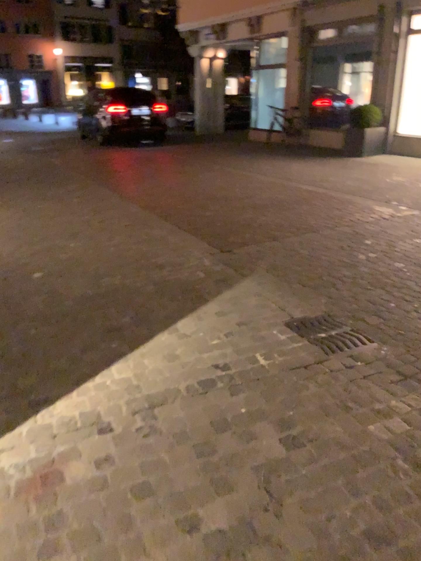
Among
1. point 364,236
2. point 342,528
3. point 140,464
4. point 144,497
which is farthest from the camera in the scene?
point 364,236

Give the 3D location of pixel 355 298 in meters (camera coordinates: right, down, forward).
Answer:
(1.04, 0.17, 3.34)

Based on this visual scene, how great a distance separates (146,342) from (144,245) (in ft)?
6.45

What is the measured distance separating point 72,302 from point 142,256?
1.10 m

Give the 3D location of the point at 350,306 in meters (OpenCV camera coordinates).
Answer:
(0.97, 0.22, 3.22)

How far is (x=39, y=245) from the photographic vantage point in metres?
4.63

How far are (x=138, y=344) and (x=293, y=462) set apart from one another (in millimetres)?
1231

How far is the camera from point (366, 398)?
7.31ft

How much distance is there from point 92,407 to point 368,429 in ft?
4.04

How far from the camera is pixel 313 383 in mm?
2361

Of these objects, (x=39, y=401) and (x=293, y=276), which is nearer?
(x=39, y=401)

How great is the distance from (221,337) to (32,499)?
1.43m

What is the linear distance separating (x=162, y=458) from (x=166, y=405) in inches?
13.8

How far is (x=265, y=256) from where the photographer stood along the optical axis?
4227 mm

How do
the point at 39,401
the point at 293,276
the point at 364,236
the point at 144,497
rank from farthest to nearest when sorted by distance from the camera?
the point at 364,236
the point at 293,276
the point at 39,401
the point at 144,497

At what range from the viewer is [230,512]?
5.27ft

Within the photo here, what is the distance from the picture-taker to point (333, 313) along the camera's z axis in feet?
10.3

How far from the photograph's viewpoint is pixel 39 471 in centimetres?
179

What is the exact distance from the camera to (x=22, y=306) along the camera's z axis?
3264mm

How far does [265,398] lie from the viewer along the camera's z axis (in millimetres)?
2234

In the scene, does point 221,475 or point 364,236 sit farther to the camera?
point 364,236

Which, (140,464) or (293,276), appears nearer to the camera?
(140,464)

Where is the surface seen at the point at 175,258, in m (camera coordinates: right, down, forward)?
(-0.31, -0.14, 4.24)
